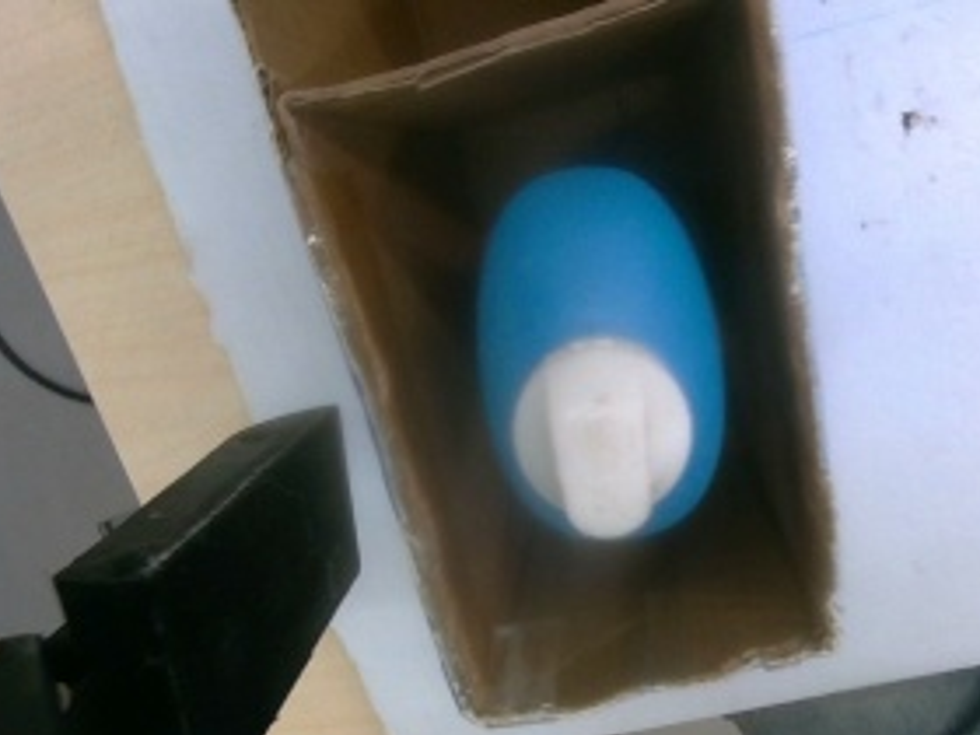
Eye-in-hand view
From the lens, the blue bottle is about 14.4 cm away.
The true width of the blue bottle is 5.0 cm.
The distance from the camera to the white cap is 12.7 cm.
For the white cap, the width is 3.2 cm.
